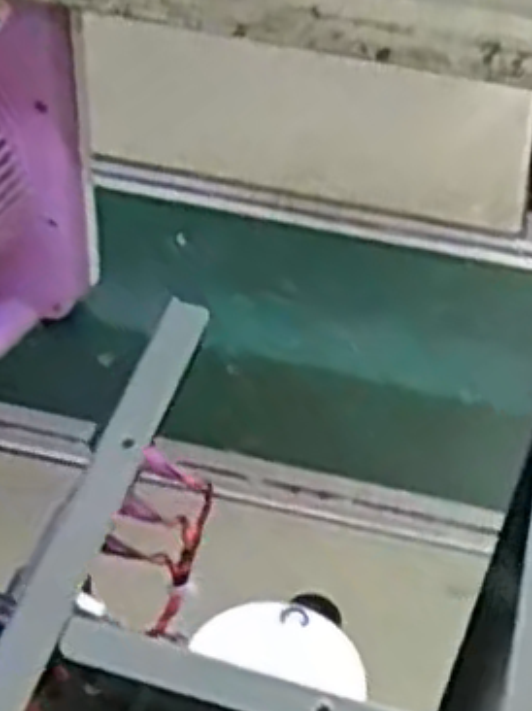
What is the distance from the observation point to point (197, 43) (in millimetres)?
1281

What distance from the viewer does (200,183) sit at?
4.316ft

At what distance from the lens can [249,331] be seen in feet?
3.544

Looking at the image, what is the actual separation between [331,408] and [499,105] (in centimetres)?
65.7

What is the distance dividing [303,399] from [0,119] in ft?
1.125

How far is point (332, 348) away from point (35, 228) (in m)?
0.273

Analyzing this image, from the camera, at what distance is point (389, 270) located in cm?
120.2

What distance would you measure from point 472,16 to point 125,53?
55.6cm

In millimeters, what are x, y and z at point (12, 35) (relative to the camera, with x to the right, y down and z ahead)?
(-172, -216, 874)

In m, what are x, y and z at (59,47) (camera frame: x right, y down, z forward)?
(-0.141, -0.207, 0.874)

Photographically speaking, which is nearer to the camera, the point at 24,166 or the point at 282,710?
the point at 282,710

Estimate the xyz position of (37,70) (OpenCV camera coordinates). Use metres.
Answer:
(-0.160, -0.198, 0.900)

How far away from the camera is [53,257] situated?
104.8cm

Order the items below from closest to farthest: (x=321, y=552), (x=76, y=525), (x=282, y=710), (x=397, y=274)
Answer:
(x=282, y=710) → (x=76, y=525) → (x=321, y=552) → (x=397, y=274)

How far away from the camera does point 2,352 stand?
1.063 meters

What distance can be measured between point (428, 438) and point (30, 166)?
15.77 inches

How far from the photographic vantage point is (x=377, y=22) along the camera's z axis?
2.375 feet

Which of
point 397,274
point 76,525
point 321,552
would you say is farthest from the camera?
point 397,274

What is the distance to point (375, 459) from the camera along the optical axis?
1.089 metres

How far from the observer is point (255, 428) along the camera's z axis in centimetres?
107.7

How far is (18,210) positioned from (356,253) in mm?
355

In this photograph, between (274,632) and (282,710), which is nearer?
(282,710)
